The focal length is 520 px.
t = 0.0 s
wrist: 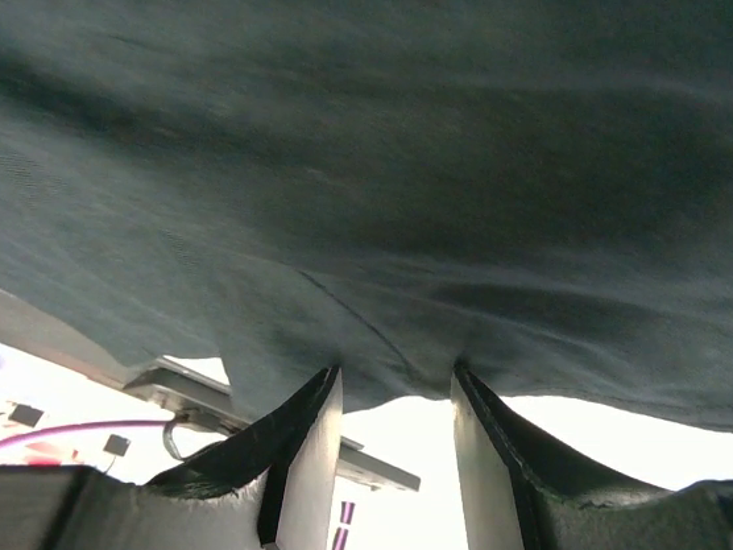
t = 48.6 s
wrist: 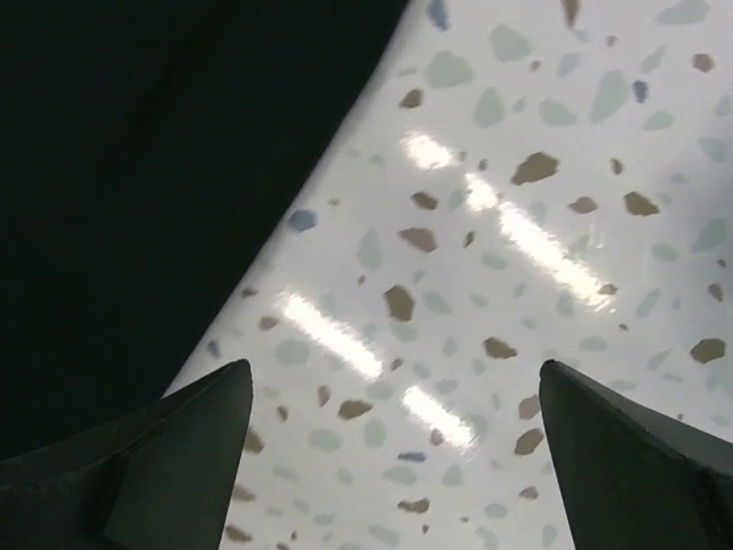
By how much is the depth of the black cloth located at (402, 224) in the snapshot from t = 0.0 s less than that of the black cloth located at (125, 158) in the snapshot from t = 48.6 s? 18.5 cm.
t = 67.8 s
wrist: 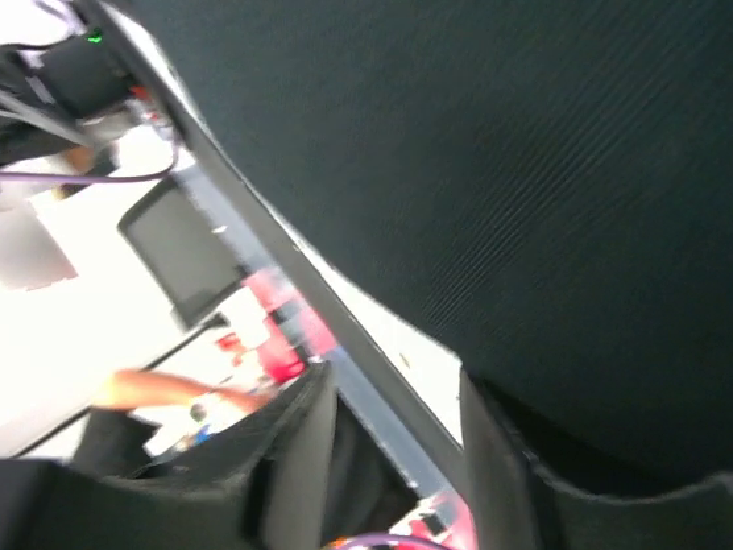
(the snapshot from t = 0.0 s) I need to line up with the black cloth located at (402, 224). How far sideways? 0.2 cm right.
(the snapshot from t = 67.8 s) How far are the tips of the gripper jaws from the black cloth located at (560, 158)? 8.4 cm.
